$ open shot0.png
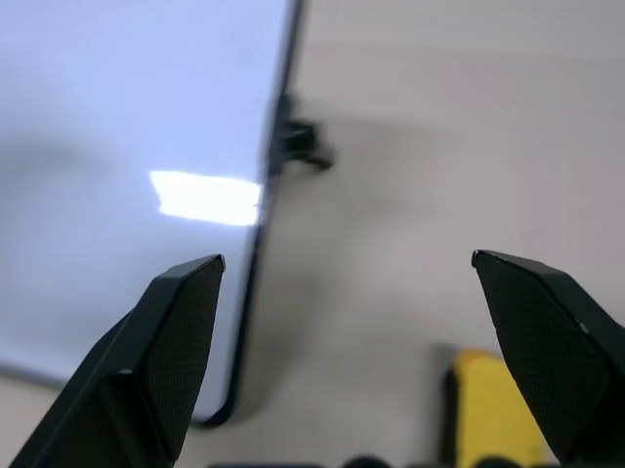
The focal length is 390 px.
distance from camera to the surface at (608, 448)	63 mm
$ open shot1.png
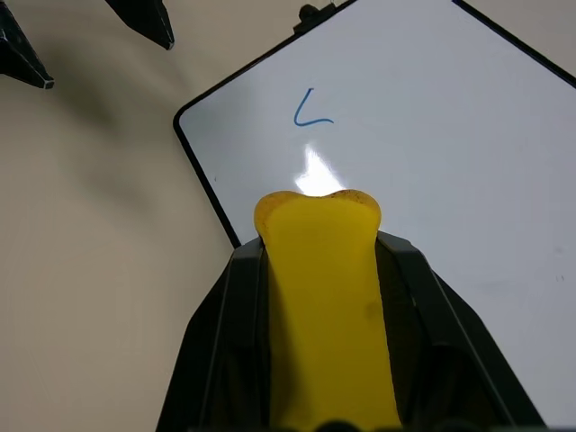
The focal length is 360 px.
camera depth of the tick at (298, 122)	215 mm
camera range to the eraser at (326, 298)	85 mm
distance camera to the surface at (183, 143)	228 mm
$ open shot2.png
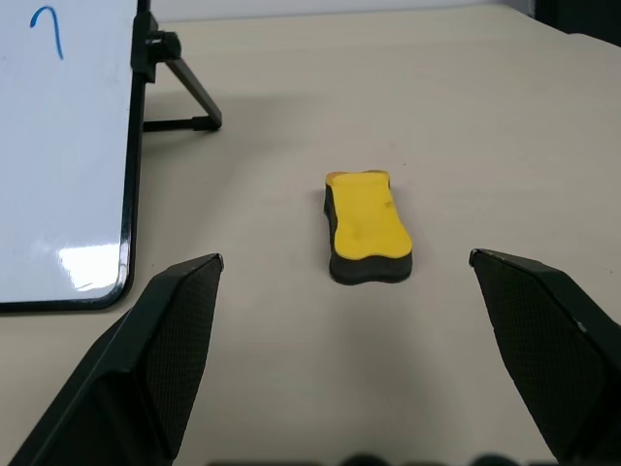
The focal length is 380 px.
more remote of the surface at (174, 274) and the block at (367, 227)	the block at (367, 227)
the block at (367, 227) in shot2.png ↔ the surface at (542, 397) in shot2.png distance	115 mm
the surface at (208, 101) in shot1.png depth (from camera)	230 mm
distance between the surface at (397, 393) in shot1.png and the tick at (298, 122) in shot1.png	169 mm
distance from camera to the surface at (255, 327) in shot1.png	64 mm
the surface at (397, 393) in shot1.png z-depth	76 mm
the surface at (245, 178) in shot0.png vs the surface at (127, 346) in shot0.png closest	the surface at (127, 346) in shot0.png
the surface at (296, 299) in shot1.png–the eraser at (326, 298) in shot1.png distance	7 mm
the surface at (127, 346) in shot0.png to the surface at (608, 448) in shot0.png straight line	80 mm
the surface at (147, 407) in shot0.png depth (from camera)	63 mm
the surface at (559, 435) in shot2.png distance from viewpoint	69 mm
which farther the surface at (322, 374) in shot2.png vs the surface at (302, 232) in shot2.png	the surface at (302, 232) in shot2.png
